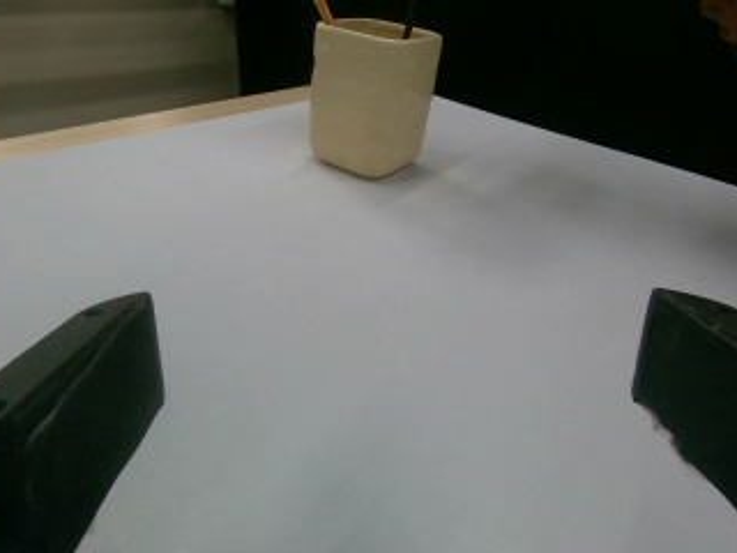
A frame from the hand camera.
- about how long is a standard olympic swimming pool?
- 50 metres
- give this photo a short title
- cream cup on a white tabletop
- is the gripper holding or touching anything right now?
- no, the gripper is open with nothing between its fingers.
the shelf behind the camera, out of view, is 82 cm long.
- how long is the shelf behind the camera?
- 82 cm
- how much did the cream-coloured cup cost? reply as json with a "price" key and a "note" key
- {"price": null, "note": "can't tell the price from a photo"}
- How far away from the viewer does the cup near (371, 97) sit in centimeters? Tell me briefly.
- Approximately 37.5 cm.
